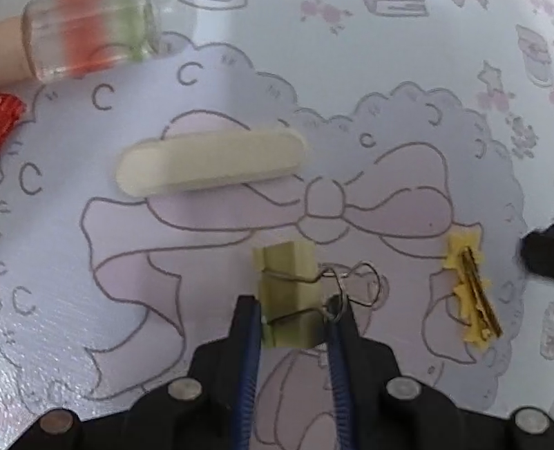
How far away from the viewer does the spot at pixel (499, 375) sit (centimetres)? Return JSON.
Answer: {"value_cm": 17.9}
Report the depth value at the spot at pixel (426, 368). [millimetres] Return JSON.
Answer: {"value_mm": 163}
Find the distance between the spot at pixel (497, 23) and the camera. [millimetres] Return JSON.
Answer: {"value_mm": 187}
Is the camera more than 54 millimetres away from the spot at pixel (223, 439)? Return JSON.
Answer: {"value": true}
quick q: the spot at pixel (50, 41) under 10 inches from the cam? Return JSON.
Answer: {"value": true}
